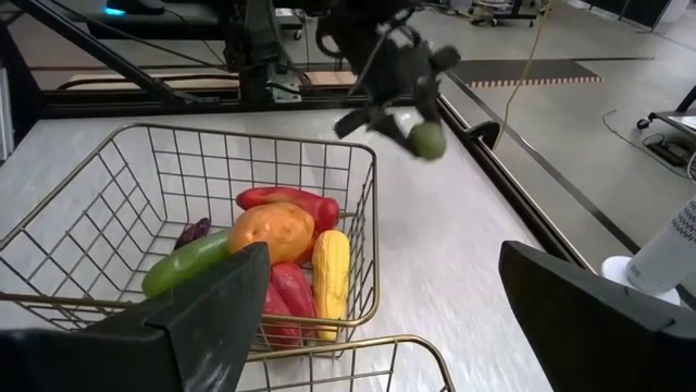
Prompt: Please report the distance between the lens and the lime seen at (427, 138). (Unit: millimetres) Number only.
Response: 439

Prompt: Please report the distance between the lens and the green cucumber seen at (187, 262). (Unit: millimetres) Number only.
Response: 338

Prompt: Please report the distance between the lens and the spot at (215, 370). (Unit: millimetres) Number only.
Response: 74

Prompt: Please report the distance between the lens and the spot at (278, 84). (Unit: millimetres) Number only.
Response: 706

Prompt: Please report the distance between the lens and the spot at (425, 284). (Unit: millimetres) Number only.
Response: 412

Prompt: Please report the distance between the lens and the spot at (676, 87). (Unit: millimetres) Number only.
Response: 3372

